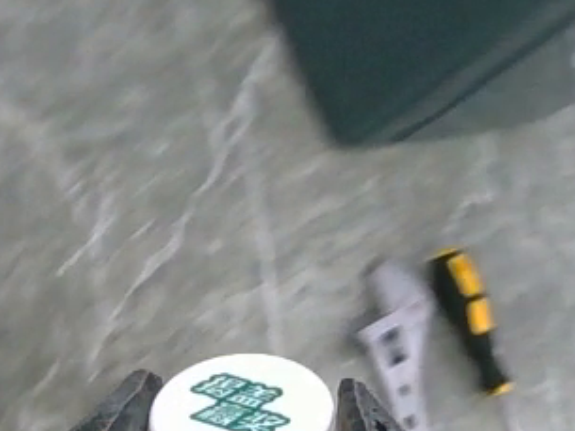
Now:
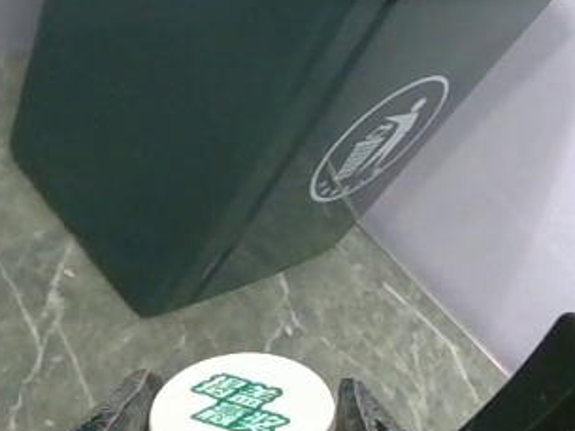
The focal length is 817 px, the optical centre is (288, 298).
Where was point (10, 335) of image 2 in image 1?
[187, 136]
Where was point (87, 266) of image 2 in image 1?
[289, 69]
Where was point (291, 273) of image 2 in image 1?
[501, 136]
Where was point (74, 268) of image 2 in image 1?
[273, 69]
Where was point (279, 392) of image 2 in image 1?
moved
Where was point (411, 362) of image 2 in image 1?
out of view
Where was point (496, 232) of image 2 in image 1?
out of view
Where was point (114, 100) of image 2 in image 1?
out of view
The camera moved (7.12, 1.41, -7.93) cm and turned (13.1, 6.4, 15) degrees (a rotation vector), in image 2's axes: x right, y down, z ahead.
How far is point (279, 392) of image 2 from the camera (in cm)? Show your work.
Same point in image 1: it moved, so can't triangulate
Depth by eye: about 12.9 cm
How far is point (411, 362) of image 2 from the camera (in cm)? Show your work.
Same point in image 1: out of view, so can't triangulate
Depth by eye: about 77.0 cm
